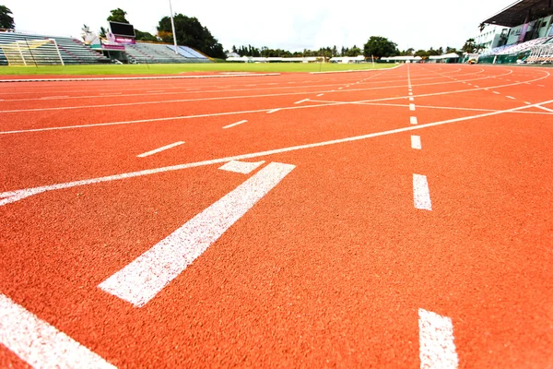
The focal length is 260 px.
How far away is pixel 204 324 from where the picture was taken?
159 centimetres

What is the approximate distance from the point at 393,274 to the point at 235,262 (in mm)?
1198

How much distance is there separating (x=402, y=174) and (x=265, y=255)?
235cm

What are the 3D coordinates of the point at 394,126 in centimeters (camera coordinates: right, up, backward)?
(268, 130, -586)

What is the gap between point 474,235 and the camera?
231 centimetres

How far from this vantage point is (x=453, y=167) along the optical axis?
3721 millimetres

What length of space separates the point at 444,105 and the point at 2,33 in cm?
6663

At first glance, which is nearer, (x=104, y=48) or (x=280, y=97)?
(x=280, y=97)

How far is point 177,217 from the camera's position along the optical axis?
8.53ft

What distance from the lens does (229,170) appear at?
3.64 meters

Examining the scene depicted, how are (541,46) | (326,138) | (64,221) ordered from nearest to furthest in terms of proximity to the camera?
(64,221), (326,138), (541,46)

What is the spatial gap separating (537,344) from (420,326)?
62cm

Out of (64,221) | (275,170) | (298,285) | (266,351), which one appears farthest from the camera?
(275,170)

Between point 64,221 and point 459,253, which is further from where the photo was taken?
point 64,221

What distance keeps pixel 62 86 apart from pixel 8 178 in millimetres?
15976

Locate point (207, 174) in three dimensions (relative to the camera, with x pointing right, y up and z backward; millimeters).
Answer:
(-929, 131, -3508)

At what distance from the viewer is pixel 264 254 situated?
214cm

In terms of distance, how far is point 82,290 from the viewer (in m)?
1.79

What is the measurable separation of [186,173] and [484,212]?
349 cm

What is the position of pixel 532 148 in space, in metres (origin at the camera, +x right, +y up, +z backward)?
(4.39, 0.61, -4.45)

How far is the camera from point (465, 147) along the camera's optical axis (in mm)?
4535

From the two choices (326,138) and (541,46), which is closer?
(326,138)

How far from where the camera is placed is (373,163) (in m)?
3.88
